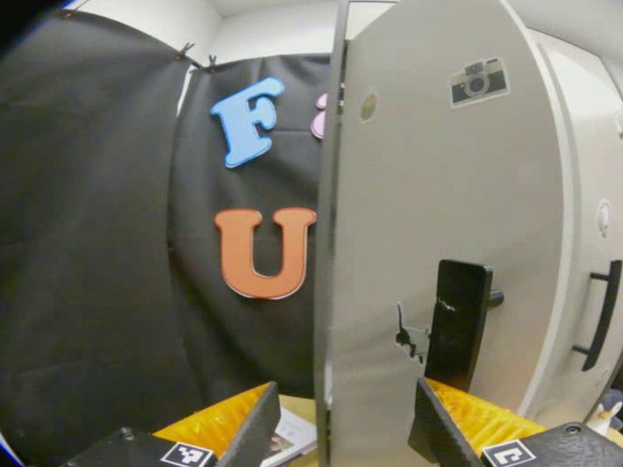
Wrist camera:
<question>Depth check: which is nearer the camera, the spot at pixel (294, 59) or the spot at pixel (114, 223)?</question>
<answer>spot at pixel (114, 223)</answer>
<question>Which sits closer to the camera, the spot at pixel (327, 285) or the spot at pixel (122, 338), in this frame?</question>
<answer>spot at pixel (327, 285)</answer>
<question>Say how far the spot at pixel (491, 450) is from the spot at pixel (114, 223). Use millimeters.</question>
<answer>878</answer>
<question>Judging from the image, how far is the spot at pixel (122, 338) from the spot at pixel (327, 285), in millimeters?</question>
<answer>697</answer>
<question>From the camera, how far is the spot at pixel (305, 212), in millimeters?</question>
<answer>893</answer>
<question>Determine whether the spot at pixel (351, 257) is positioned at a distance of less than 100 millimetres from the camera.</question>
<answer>Nope</answer>
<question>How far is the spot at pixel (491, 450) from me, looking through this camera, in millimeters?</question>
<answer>49</answer>
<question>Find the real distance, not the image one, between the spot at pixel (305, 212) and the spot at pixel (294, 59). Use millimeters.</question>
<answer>679</answer>
